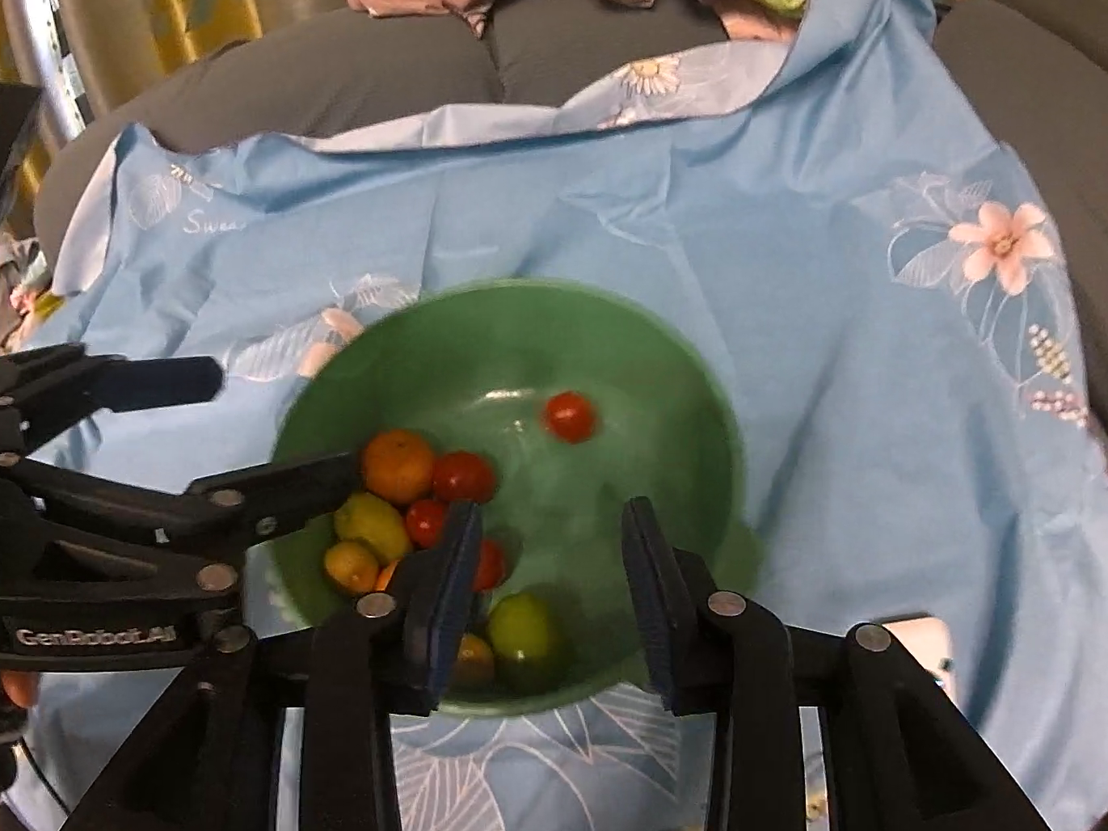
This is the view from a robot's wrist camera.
The round red tomato @ (x=569, y=414): how wide, in inches? 1.1
Depth estimate for the green fruit @ (x=528, y=643), please. (Unit: inches) 7.3
Find the real distance, not the image one, between the green bowl @ (x=466, y=366) and the green fruit @ (x=528, y=643). (Unit: inches) 6.0
What distance separates the large orange @ (x=398, y=457) from the round red tomato @ (x=569, y=414), in inches? 3.6
